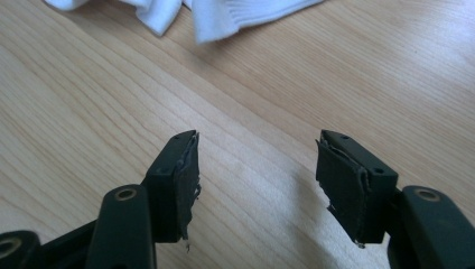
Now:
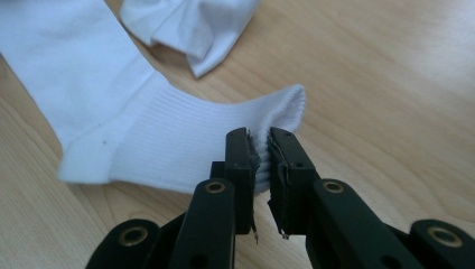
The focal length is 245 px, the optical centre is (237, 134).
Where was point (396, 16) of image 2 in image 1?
out of view
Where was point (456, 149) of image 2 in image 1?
[440, 142]
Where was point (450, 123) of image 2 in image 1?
[433, 111]
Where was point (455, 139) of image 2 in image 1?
[439, 130]
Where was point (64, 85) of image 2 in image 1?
out of view
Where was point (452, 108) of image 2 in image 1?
[435, 92]
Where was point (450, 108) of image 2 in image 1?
[434, 92]
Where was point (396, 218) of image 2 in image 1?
hidden
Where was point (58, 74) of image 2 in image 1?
out of view
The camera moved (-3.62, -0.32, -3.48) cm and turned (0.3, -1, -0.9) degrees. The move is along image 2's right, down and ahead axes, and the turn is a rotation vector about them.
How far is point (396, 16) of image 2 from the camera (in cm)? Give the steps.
In image 1: out of view, so can't triangulate
Depth ≈ 21.5 cm
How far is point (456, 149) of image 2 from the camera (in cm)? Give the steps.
In image 1: (440, 142)
Lens distortion: small
Corrected for the turn = (440, 142) rotated by (-0.3, 1, 0.9) degrees = (447, 147)
Parallax in x = 447 - 456 = -9 px, too small to triangulate
Depth ≈ 16.1 cm
